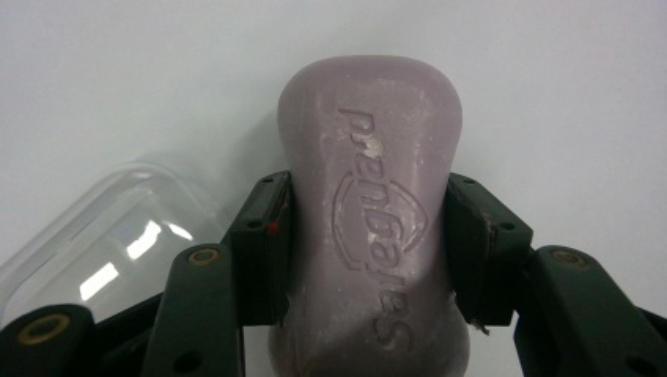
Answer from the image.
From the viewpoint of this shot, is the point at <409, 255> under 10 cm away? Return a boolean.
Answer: true
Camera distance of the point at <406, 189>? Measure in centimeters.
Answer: Estimated at 7.2 cm.
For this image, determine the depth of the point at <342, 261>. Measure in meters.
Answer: Roughly 0.072 m.
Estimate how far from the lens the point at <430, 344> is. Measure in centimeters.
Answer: I'd say 7.3 cm.
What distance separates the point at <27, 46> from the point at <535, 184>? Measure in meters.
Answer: Looks like 0.224 m.
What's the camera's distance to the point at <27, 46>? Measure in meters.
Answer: About 0.149 m.
